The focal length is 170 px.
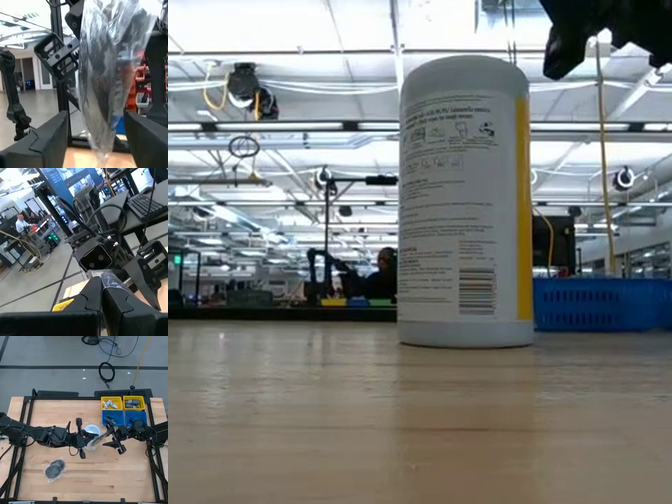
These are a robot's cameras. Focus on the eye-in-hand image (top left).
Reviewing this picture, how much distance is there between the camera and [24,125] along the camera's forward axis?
30.41 inches

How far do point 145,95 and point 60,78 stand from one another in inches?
83.88

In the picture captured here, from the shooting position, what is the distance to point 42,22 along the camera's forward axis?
15.837 ft

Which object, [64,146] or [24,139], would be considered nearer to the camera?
[24,139]

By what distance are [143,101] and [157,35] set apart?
1794mm

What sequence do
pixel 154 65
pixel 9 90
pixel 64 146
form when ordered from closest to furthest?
1. pixel 64 146
2. pixel 154 65
3. pixel 9 90

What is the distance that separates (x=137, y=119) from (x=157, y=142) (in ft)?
0.069

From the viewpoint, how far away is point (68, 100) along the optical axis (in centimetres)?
68.1

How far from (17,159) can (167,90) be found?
226.1 centimetres

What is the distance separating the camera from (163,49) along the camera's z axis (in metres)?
0.532

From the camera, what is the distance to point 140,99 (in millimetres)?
2209

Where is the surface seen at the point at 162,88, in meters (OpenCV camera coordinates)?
(0.255, 0.015, 0.559)

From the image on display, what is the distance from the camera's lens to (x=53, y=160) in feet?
0.224

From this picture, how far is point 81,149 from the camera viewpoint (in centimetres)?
67.7

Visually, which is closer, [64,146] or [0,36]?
[64,146]

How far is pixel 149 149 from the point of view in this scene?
0.074m

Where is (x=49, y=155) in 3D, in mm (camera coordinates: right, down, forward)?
(-13, 27, 62)

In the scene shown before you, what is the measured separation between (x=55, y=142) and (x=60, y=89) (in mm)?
606

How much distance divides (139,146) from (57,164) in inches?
1.60

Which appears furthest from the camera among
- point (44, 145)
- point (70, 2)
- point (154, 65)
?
point (154, 65)

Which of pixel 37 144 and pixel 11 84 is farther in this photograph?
pixel 11 84

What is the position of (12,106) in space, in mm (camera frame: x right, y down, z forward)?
(-328, 102, 761)

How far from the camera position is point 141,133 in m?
0.082
